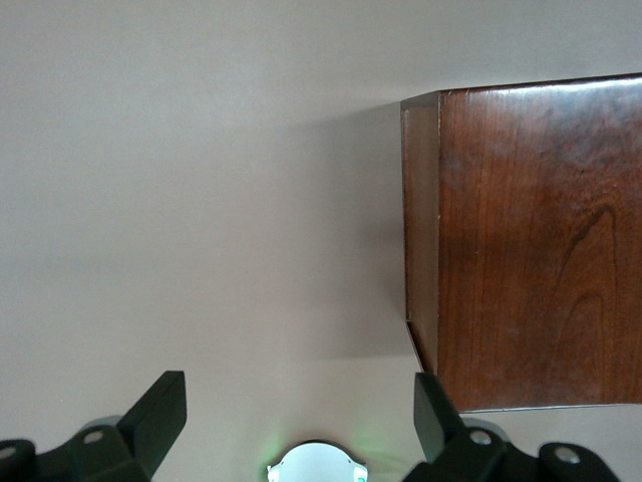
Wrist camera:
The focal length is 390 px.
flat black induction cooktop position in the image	can't see any flat black induction cooktop
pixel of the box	(532, 242)
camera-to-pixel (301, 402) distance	0.69 meters
